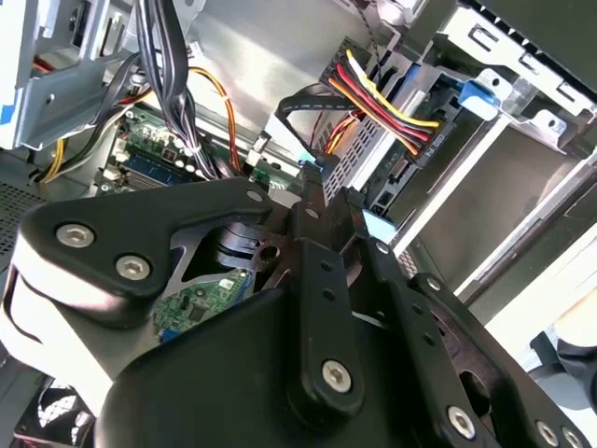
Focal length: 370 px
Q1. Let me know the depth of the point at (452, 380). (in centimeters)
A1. Estimated at 7.3 cm.

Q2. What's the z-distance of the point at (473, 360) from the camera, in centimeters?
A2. 9.7 cm or so.

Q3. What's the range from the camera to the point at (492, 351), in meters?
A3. Somewhere near 0.096 m.

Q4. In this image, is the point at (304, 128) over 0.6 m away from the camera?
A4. no

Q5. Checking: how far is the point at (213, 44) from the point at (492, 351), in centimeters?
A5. Estimated: 28.1 cm.

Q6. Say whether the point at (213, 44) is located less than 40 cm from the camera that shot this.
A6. yes

